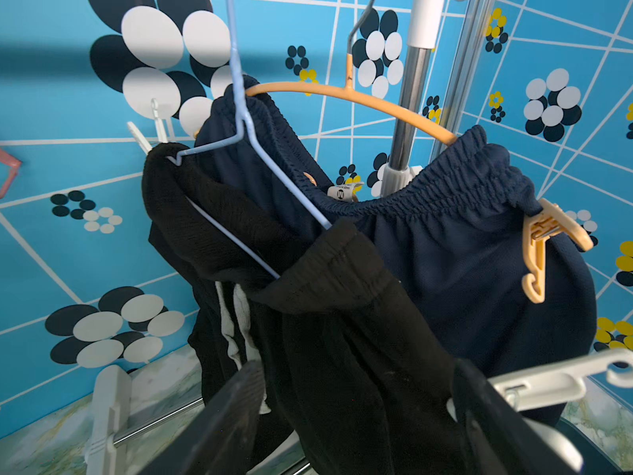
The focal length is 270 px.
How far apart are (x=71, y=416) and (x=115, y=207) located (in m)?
0.352

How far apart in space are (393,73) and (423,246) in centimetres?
42.7

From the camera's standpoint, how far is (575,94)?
0.400 metres

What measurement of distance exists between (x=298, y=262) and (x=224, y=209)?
107mm

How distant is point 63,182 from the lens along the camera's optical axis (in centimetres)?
35.0

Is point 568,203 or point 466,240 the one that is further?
point 568,203

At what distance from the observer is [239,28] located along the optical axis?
0.344 metres

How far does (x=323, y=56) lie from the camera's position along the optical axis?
410 millimetres

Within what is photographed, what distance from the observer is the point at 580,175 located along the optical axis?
1.413 ft

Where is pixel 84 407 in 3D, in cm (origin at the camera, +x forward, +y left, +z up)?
(51.1, 37.6, -26.1)

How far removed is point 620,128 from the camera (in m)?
0.364

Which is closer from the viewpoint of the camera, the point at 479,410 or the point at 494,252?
the point at 479,410

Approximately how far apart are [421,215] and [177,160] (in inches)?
7.84

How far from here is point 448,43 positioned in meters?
0.507

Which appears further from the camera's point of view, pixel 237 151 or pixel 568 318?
pixel 237 151

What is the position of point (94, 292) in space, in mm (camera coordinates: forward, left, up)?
(440, 319, -74)

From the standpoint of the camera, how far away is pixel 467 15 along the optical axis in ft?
1.594

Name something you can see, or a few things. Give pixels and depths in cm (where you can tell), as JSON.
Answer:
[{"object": "navy shorts", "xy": [452, 255], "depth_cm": 18.6}, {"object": "blue hanger", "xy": [247, 124]}, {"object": "rack post", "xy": [410, 102]}, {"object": "tan clothespin", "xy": [529, 247], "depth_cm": 13.6}, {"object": "black shorts", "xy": [350, 287], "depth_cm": 13.1}]
